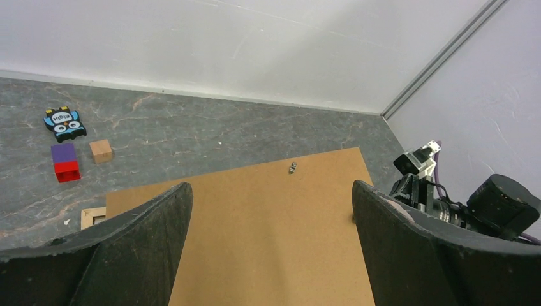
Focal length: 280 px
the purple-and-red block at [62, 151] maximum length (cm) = 6.5
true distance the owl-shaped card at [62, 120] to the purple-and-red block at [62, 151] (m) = 0.082
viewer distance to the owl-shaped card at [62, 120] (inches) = 20.3
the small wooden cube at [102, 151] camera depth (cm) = 49.9
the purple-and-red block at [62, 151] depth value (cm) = 46.9
